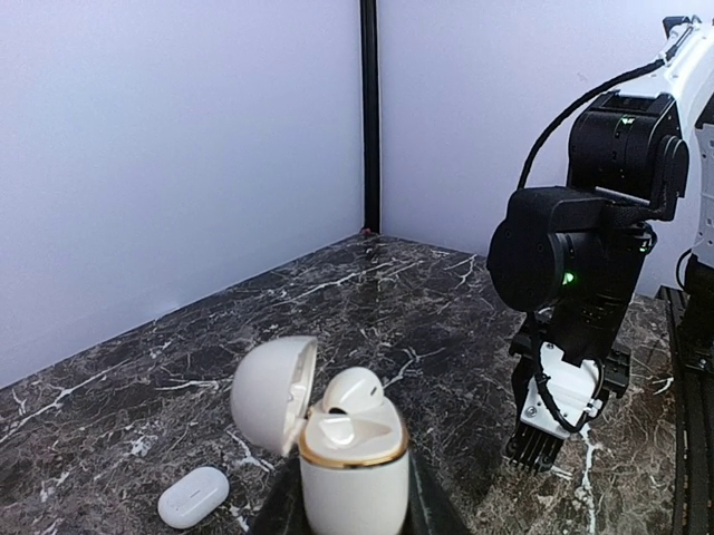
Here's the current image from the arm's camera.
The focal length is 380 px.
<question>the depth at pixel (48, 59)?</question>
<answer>35.6 cm</answer>
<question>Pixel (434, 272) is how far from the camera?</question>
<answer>70.2 cm</answer>
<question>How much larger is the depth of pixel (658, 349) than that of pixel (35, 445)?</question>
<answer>12.7 cm</answer>
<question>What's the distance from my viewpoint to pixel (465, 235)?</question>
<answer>87.4 cm</answer>
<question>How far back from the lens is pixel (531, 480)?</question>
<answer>27.2 cm</answer>
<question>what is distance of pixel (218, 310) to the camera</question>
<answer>58.7 cm</answer>
